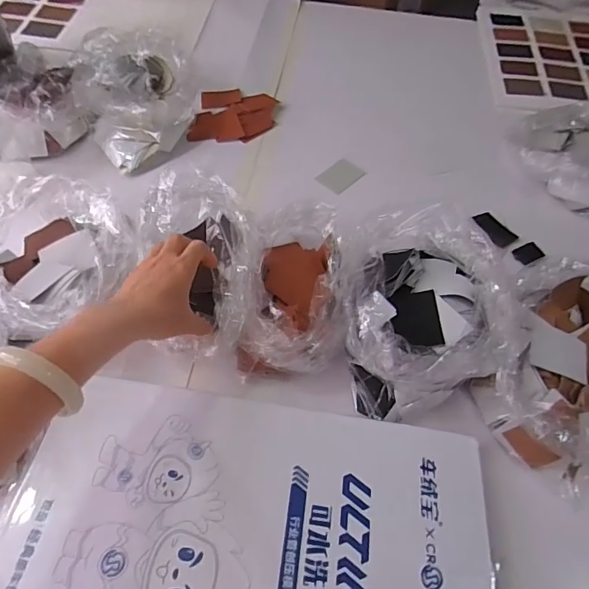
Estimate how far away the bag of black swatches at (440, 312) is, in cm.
48.1
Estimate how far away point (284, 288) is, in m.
0.485
